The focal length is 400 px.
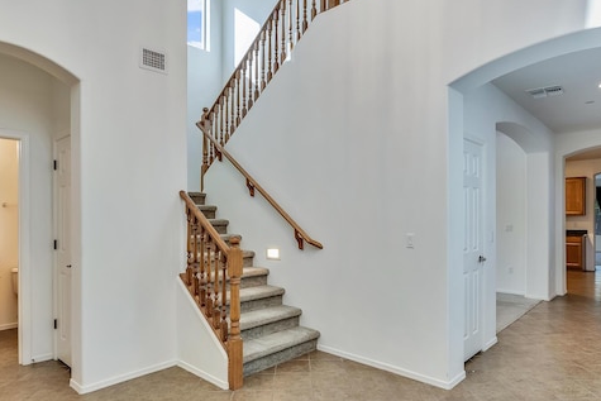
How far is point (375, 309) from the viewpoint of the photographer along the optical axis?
3425 mm

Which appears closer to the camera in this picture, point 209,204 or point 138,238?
point 138,238

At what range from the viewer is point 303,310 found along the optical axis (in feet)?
13.1

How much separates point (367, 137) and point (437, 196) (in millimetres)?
847

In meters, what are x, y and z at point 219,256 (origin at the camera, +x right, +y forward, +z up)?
(-0.65, 3.27, -0.46)

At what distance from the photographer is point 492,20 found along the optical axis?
2.74 metres

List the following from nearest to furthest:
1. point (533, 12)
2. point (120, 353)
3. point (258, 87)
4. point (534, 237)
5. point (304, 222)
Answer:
1. point (533, 12)
2. point (120, 353)
3. point (304, 222)
4. point (258, 87)
5. point (534, 237)

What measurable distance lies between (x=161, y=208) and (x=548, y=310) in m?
5.18

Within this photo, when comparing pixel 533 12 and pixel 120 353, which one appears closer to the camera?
pixel 533 12

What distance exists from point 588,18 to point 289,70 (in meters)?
2.66

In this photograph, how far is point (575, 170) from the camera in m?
9.07

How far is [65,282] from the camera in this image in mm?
3737

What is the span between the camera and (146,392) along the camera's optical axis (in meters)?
3.04

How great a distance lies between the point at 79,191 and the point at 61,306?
1.36 metres

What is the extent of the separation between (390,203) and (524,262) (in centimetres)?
414

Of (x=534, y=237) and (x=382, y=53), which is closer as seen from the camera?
(x=382, y=53)

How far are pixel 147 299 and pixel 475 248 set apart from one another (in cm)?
295

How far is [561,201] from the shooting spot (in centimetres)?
635

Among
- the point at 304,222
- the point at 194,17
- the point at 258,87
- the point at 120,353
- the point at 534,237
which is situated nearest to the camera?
the point at 120,353

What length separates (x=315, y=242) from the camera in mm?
3830

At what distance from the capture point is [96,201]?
321 cm

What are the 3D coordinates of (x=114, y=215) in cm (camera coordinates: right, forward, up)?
(-149, 330, -13)

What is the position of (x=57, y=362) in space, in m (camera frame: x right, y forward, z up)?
(-2.22, 3.73, -1.49)
